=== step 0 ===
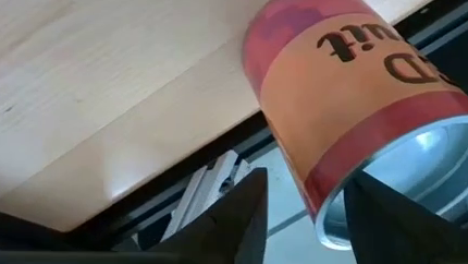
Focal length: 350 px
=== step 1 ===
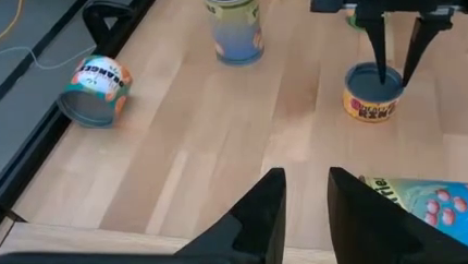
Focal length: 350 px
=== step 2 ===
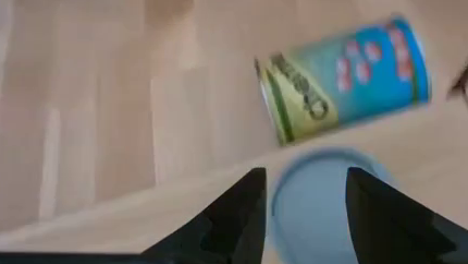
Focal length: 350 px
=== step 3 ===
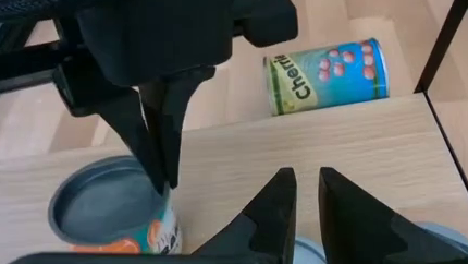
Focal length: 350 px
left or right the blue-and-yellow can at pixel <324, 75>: right
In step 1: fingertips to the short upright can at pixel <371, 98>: 290 mm
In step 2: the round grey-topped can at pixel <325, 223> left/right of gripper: right
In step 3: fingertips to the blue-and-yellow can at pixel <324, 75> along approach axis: 186 mm
